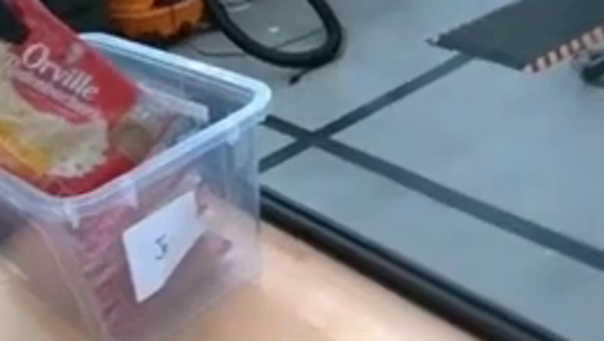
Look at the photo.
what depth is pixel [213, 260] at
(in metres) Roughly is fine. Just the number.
0.54

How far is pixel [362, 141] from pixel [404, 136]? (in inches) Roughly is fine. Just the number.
5

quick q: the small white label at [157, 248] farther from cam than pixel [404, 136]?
No

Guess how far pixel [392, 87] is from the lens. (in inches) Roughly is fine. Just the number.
110

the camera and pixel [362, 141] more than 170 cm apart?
Yes

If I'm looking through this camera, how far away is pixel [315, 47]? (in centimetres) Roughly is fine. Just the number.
313

